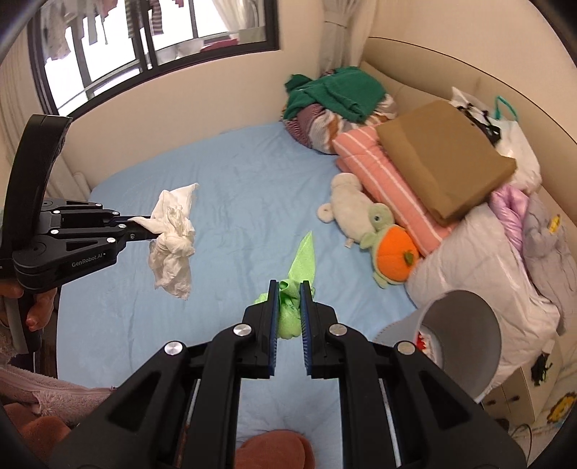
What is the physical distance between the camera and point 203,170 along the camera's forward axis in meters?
0.996

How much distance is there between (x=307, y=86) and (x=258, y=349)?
1.272m

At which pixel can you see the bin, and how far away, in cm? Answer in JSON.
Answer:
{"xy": [465, 324], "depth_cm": 33.6}

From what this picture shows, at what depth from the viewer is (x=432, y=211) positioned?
0.504m

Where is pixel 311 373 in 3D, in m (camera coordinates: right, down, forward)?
(0.008, 0.050, 0.068)

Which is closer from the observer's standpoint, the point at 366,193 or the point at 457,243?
the point at 457,243

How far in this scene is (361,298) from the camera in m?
0.587

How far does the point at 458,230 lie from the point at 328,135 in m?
0.709

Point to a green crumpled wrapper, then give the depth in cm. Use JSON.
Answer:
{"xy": [303, 259], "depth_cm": 13.2}

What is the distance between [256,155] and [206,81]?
569 mm

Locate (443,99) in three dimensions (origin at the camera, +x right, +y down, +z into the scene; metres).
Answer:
(0.718, -0.617, 0.697)

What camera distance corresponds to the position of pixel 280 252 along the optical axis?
69.1cm

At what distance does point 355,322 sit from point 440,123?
67.7cm

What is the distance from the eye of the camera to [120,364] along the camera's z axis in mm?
440

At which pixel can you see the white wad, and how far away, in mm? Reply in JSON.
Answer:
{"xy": [173, 238], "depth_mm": 163}

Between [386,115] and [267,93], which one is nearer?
[386,115]

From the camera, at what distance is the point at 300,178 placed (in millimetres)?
918

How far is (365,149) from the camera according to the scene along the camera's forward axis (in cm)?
73.9

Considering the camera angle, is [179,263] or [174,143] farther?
[174,143]

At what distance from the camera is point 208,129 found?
1207mm
